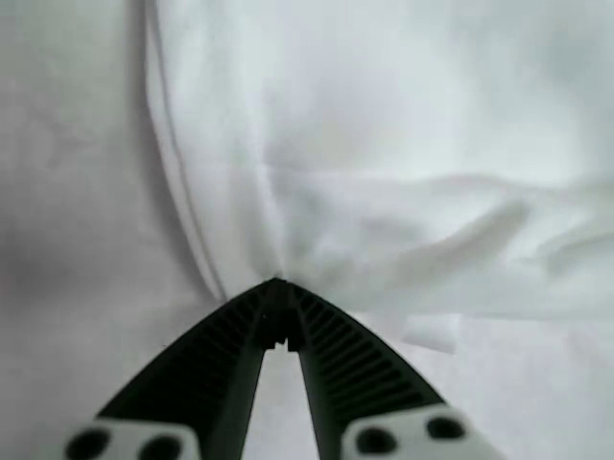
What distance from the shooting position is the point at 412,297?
0.463ft

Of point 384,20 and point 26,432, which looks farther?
point 26,432

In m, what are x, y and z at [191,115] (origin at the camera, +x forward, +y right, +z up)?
(0.125, -0.033, 0.033)

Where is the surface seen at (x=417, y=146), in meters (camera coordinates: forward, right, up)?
(0.120, 0.031, 0.023)

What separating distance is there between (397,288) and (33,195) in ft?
0.362

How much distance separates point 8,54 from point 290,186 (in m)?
0.081

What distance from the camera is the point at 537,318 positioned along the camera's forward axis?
0.418 ft

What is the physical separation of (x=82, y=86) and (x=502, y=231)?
125 mm

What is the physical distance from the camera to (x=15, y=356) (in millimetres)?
134

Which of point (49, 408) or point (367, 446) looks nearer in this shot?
point (367, 446)

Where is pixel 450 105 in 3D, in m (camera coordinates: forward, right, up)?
(0.112, 0.037, 0.032)

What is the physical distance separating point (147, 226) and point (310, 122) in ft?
0.181

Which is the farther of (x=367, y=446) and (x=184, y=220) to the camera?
(x=184, y=220)

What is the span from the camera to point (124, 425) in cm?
8.4

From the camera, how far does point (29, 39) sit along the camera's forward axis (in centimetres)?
10.8

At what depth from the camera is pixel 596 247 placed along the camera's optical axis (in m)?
0.132

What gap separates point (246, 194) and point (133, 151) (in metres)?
0.034

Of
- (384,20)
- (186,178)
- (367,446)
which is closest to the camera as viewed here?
(367,446)

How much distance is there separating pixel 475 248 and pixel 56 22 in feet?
0.430

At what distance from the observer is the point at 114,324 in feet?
0.426

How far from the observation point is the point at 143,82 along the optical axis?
11.4cm

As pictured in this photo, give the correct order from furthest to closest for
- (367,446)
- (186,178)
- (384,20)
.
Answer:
1. (186,178)
2. (384,20)
3. (367,446)

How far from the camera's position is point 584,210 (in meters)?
0.130
